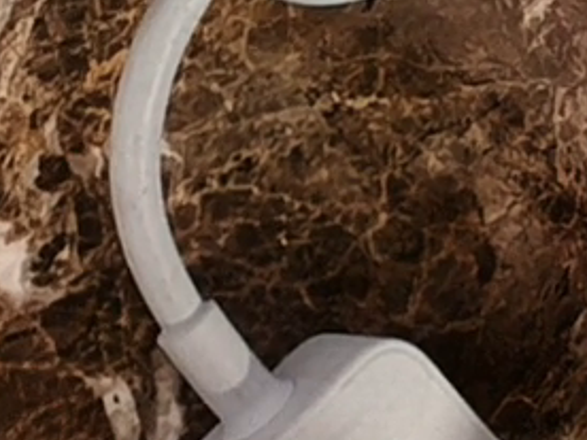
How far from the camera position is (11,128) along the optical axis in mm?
107

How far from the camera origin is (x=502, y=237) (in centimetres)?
14.3

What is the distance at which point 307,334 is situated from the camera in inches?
4.95

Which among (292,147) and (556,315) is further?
(556,315)

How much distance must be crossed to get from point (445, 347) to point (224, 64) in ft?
0.219

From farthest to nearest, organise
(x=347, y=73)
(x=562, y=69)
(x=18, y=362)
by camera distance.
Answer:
1. (x=562, y=69)
2. (x=347, y=73)
3. (x=18, y=362)

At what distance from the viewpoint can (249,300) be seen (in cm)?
12.2

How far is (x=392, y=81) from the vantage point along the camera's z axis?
5.24 inches

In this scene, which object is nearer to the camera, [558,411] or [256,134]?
[256,134]

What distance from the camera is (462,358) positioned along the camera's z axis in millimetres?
138

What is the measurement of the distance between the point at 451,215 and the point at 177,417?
63 mm

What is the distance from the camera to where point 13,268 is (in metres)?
0.107

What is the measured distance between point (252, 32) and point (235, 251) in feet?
0.122

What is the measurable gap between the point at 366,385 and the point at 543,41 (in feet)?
0.295

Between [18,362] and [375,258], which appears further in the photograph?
[375,258]

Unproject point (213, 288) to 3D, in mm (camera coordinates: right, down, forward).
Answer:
(-13, 11, 119)

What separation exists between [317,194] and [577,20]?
0.077 metres

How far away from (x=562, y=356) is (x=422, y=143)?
5.7cm

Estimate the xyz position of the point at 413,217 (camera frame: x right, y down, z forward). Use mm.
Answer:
(22, 0, 134)

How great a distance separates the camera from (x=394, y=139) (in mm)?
133

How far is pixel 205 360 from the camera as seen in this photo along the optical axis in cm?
10.1

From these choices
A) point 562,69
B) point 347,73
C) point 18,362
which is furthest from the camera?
point 562,69

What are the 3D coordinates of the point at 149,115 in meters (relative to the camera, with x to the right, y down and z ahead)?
(-0.019, -0.013, 0.094)
